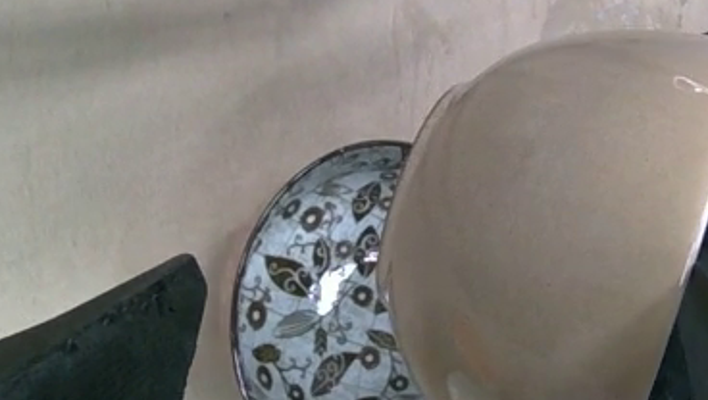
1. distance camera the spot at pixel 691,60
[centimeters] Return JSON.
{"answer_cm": 15.3}
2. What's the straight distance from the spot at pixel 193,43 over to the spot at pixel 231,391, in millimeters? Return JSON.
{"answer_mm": 130}
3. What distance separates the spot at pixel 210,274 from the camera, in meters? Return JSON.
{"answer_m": 0.322}
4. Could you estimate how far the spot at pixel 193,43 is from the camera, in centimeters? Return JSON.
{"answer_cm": 31.5}
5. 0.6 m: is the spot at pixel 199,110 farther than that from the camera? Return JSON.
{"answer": false}
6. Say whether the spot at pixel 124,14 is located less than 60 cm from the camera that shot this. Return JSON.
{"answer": true}
